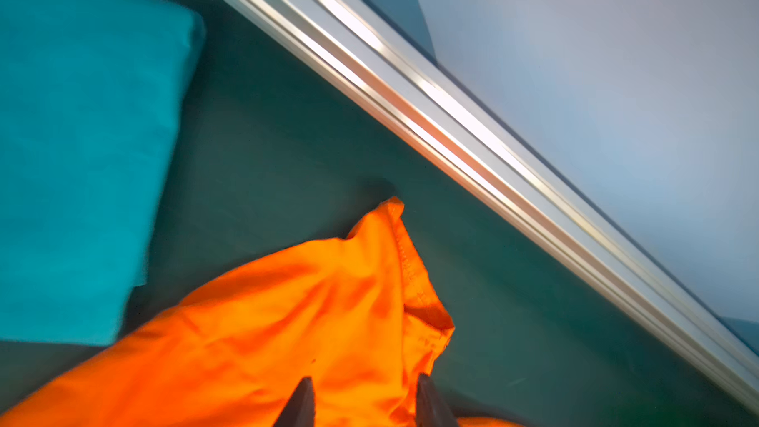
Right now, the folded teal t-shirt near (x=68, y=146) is 190mm from the gripper tips.
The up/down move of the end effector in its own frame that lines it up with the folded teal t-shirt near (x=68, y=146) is 48mm up.
